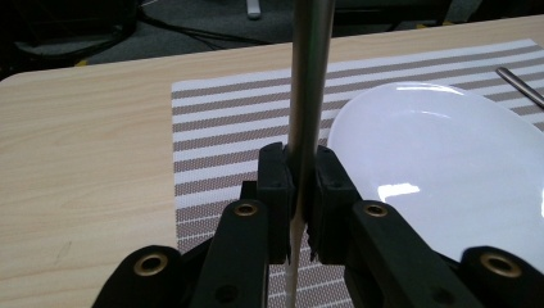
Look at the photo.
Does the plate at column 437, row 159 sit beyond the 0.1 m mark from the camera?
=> yes
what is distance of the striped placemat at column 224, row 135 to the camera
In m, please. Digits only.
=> 0.261
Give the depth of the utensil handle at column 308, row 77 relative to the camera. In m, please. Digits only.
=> 0.069
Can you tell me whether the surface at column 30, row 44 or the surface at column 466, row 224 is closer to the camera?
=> surface at column 466, row 224
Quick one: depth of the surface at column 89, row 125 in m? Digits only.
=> 0.267
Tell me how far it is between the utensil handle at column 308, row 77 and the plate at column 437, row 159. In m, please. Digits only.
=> 0.222
